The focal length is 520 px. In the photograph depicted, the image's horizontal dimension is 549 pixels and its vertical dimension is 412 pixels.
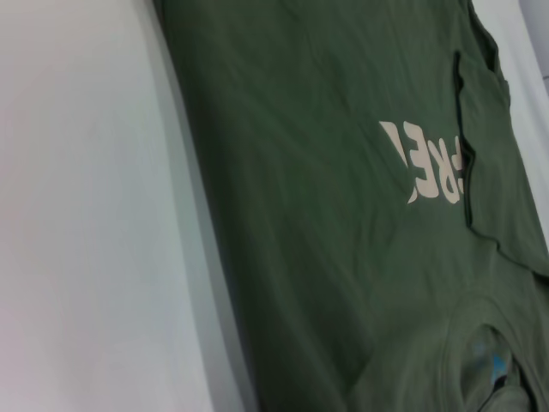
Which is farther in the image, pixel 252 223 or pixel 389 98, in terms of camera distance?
pixel 389 98

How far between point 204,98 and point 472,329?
0.822ft

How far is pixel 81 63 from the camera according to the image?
0.560ft

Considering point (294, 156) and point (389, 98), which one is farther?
point (389, 98)

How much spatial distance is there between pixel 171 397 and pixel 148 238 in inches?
2.01

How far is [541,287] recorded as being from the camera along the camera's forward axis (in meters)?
0.50

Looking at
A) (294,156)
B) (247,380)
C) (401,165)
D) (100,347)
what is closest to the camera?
(100,347)

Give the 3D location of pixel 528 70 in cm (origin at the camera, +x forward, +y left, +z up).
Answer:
(75.5, -37.1, 19.9)

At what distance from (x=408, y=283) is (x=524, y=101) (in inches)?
19.08

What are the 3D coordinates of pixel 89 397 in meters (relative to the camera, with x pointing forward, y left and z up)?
(0.145, 0.049, -0.052)

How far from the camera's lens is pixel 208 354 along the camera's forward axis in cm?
18.1

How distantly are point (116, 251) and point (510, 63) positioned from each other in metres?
0.66

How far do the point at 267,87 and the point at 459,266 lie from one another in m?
0.21

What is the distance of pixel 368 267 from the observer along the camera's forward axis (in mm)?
269

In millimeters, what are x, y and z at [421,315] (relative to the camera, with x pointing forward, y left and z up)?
(302, -88, -61)

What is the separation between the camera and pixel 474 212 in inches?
16.21

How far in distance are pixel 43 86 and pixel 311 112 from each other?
0.455 feet

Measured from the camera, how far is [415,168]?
1.148ft

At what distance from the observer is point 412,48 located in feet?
1.32

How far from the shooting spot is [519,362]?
401 millimetres

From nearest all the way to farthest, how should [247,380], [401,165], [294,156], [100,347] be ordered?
[100,347]
[247,380]
[294,156]
[401,165]

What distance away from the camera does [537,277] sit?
1.626 feet
